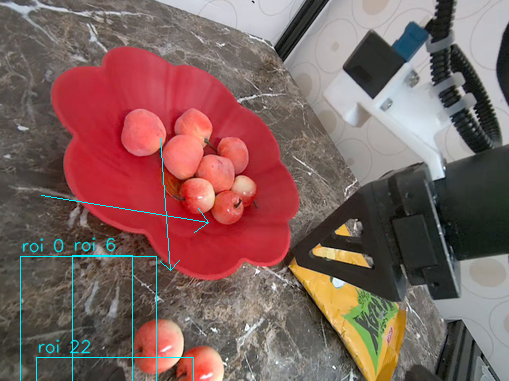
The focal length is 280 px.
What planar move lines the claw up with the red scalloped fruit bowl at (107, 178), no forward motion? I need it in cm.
left 13.7 centimeters, up 0.7 centimeters
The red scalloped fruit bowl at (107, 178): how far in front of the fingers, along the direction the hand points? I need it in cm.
17.6 centimeters
